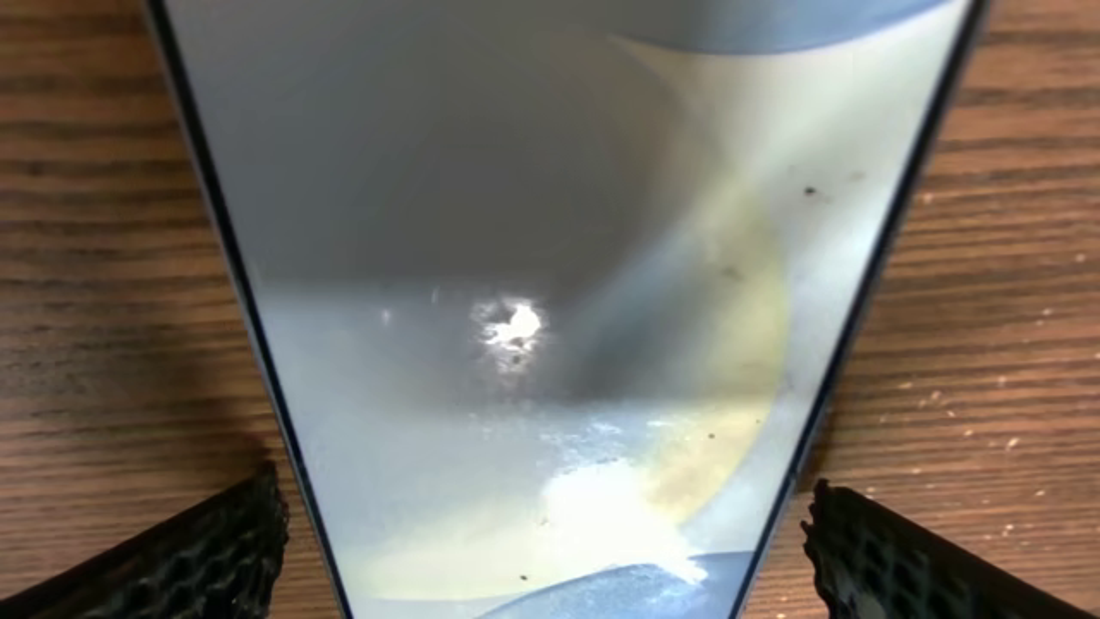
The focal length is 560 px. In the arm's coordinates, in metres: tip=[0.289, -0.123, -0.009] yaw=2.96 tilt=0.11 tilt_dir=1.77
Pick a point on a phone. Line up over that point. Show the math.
Phone: at (556, 196)
Going straight down, the gripper lands at: (545, 491)
Offset right in the picture ≈ 0.001 m
Offset up in the picture ≈ 0.055 m
Picture right, in the arm's axes = (cos(yaw), sin(yaw)) = (cos(2.96), sin(2.96)) = (-0.984, 0.181)
Picture up, in the arm's axes = (-sin(yaw), cos(yaw)) = (-0.181, -0.984)
Move = offset right * picture right + offset up * picture up = 0.001 * (-0.984, 0.181) + 0.055 * (-0.181, -0.984) = (-0.011, -0.054) m
Goal = tip + move = (0.289, -0.123) + (-0.011, -0.054) = (0.278, -0.177) m
Length of the move = sqrt((-0.011)^2 + (-0.054)^2) = 0.055 m
Already lined up (within 0.02 m)? 0.055 >= 0.02, so no
